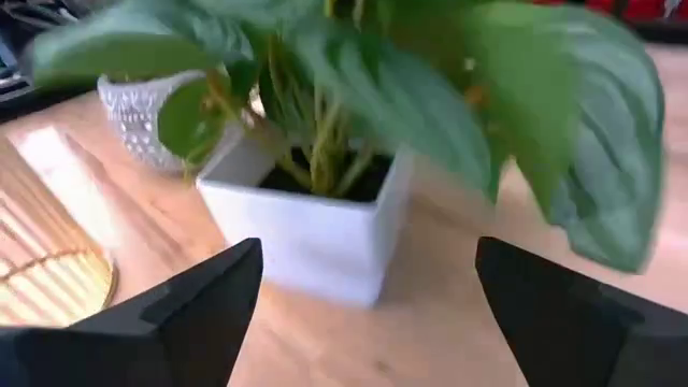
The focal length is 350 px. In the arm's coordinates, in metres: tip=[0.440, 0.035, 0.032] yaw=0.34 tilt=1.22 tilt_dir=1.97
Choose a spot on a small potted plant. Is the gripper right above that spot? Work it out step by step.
Small potted plant: at (345, 84)
Going straight down, the gripper lands at: (389, 335)
Offset right in the picture ≈ -0.003 m
Offset up in the picture ≈ 0.017 m
Picture right, in the arm's axes = (cos(yaw), sin(yaw)) = (cos(0.34), sin(0.34)) = (0.943, 0.333)
Picture up, in the arm's axes = (-sin(yaw), cos(yaw)) = (-0.333, 0.943)
Move = offset right × picture right + offset up × picture up = -0.003 × (0.943, 0.333) + 0.017 × (-0.333, 0.943) = (-0.008, 0.015) m
New position = tip + move = (0.440, 0.035) + (-0.008, 0.015) = (0.432, 0.050) m
Length of the move = √((-0.008)² + 0.015²) = 0.017 m
Lined up (within 0.02 m)? 0.017 < 0.02, so yes
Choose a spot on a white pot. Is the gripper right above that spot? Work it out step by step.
White pot: at (328, 237)
Going straight down, the gripper lands at: (389, 335)
Offset right in the picture ≈ -0.019 m
Offset up in the picture ≈ 0.019 m
Picture right, in the arm's axes = (cos(yaw), sin(yaw)) = (cos(0.34), sin(0.34)) = (0.943, 0.333)
Picture up, in the arm's axes = (-sin(yaw), cos(yaw)) = (-0.333, 0.943)
Move = offset right × picture right + offset up × picture up = -0.019 × (0.943, 0.333) + 0.019 × (-0.333, 0.943) = (-0.024, 0.012) m
New position = tip + move = (0.440, 0.035) + (-0.024, 0.012) = (0.416, 0.047) m
Length of the move = √((-0.024)² + 0.012²) = 0.027 m
Lined up (within 0.02 m)? 0.027 ≥ 0.02, so no
